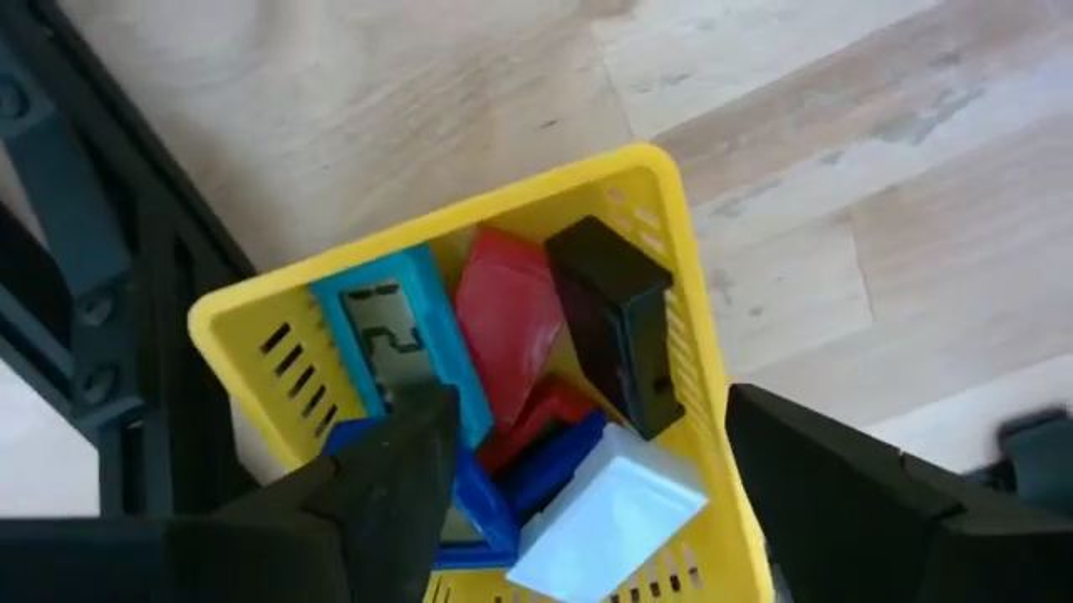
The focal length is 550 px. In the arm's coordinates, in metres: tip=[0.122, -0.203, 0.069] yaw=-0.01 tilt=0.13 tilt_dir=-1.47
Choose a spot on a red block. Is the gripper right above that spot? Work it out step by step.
Red block: pixel (503, 327)
Spot straight below the gripper: (577, 314)
Error right in the image ≈ -0.020 m
Error up in the image ≈ -0.011 m
Image right, in the arm's axes = (cos(yaw), sin(yaw)) = (cos(-0.01), sin(-0.01)) = (1.000, -0.010)
Image up, in the arm's axes = (-sin(yaw), cos(yaw)) = (0.010, 1.000)
Move = error right × image right + error up × image up = -0.020 × (1.000, -0.010) + (-0.011) × (0.010, 1.000) = (-0.020, -0.011) m
New position = tip + move = (0.122, -0.203) + (-0.020, -0.011) = (0.102, -0.214) m
Length of the move = √((-0.020)² + (-0.011)²) = 0.023 m
Lined up (within 0.02 m)? 0.023 ≥ 0.02, so no
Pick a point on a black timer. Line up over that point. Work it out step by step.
Black timer: pixel (612, 319)
Spot straight below the gripper: (577, 314)
Error right in the image ≈ 0.008 m
Error up in the image ≈ 0.006 m
Image right, in the arm's axes = (cos(yaw), sin(yaw)) = (cos(-0.01), sin(-0.01)) = (1.000, -0.010)
Image up, in the arm's axes = (-sin(yaw), cos(yaw)) = (0.010, 1.000)
Move = error right × image right + error up × image up = 0.008 × (1.000, -0.010) + 0.006 × (0.010, 1.000) = (0.008, 0.006) m
New position = tip + move = (0.122, -0.203) + (0.008, 0.006) = (0.130, -0.197) m
Length of the move = √(0.008² + 0.006²) = 0.010 m
Lined up to begin with (within 0.02 m)? 0.010 < 0.02, so yes
